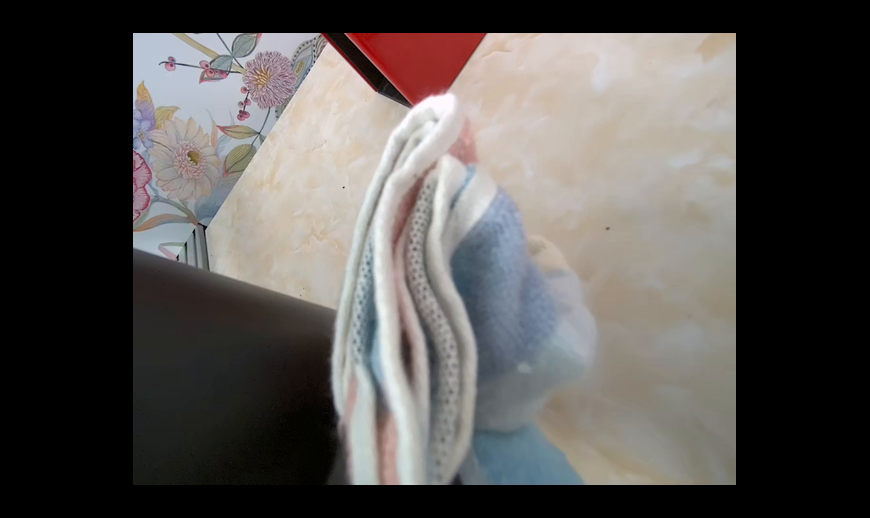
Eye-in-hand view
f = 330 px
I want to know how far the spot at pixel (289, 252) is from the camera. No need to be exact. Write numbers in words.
thirty-five centimetres
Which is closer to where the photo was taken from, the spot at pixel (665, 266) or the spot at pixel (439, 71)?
the spot at pixel (665, 266)
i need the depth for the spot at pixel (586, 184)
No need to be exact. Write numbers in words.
nineteen centimetres
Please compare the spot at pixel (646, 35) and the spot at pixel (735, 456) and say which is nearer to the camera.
the spot at pixel (735, 456)
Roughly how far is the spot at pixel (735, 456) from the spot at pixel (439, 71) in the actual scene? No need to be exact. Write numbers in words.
twenty-eight centimetres
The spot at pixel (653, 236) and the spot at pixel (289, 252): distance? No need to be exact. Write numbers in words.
thirty-two centimetres
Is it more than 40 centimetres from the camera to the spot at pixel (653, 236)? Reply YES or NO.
NO
